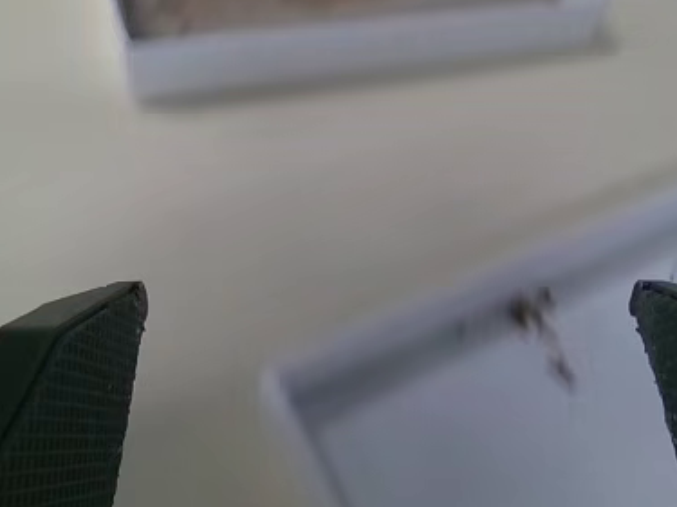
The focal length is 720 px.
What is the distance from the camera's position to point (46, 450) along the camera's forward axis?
68 millimetres

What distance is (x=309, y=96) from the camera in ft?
0.75

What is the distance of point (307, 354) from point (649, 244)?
0.349 ft

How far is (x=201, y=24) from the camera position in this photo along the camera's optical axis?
24.2 centimetres

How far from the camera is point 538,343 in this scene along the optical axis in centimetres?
18.4

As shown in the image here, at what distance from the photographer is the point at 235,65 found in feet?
0.74

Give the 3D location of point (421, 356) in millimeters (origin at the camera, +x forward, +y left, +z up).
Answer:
(178, -21, -26)

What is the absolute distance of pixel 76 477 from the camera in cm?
7.4

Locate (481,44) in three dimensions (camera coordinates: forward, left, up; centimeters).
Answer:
(25.4, -5.1, 7.4)

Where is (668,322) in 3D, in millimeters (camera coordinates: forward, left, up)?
(95, -44, -9)

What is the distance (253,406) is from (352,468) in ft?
0.09

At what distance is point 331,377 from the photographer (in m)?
0.17

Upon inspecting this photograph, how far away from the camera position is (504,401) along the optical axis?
0.571 ft

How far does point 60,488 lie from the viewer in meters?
0.07
